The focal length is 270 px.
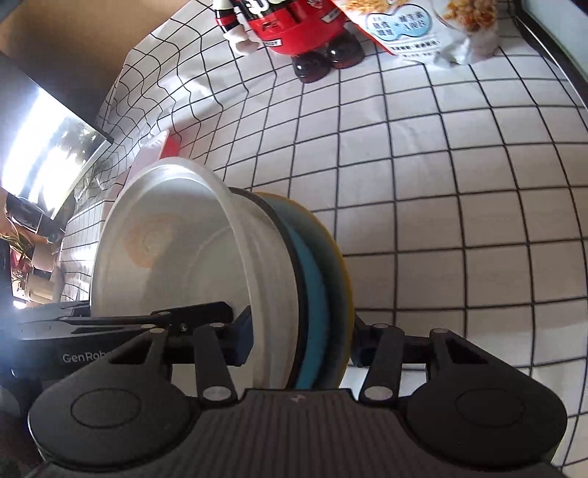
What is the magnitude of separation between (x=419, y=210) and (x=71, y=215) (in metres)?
1.154

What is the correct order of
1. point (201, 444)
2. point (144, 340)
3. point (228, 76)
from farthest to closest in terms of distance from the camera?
point (228, 76), point (144, 340), point (201, 444)

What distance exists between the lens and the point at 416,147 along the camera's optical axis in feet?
0.637

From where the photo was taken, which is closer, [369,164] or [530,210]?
[530,210]

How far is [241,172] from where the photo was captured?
292mm

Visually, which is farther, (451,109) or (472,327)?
(451,109)

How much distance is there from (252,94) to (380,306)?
328 mm

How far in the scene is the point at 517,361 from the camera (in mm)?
118

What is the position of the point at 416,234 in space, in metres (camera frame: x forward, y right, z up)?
(0.178, 0.082, 0.010)

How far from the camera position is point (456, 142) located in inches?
6.96

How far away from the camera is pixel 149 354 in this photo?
0.068m

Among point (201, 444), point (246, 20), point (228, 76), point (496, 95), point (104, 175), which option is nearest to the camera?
point (201, 444)

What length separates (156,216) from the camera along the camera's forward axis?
137mm

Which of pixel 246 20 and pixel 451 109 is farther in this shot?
pixel 246 20

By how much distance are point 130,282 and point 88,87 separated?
0.535 m

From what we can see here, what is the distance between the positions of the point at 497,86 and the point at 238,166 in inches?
11.28

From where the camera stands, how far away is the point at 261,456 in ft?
0.126

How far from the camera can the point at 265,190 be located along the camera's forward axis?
0.264m

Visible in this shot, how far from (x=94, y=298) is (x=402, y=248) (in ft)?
0.665

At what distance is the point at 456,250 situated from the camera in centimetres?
16.0

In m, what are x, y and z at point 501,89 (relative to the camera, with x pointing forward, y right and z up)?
(0.162, 0.180, 0.141)

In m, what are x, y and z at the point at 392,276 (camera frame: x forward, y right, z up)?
(0.179, 0.064, -0.019)

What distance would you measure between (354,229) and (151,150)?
1.347 ft
